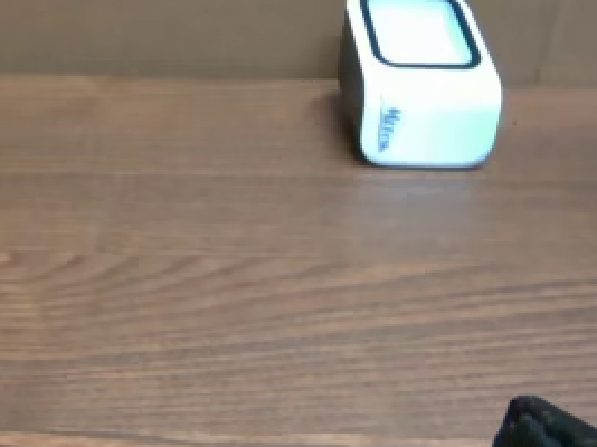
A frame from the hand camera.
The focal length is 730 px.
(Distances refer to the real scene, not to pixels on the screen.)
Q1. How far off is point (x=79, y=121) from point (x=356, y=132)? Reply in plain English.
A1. It comes to 20.3 cm.

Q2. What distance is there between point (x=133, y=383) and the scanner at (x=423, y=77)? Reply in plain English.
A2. Best guess: 28.6 cm.

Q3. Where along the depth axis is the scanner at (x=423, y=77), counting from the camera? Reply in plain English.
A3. Depth: 49.7 cm.

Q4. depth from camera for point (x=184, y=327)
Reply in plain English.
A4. Somewhere near 36.0 cm.

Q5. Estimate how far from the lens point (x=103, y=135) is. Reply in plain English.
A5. Maybe 51.4 cm.

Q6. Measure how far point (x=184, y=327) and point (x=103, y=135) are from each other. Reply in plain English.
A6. Just about 21.0 cm.

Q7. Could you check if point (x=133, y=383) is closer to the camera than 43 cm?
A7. yep

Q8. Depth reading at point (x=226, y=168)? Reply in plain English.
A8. I'd say 49.4 cm.

